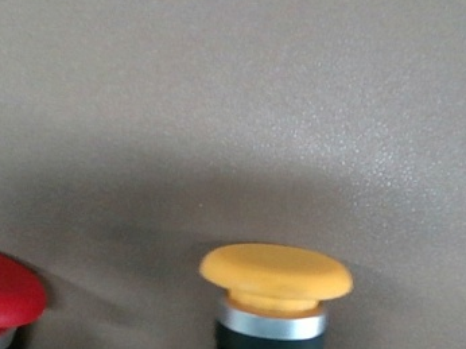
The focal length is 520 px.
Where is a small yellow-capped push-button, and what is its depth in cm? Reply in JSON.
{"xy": [272, 280], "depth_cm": 13.1}
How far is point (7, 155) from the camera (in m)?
0.15
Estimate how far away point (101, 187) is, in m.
0.15
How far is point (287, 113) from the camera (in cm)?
15.0
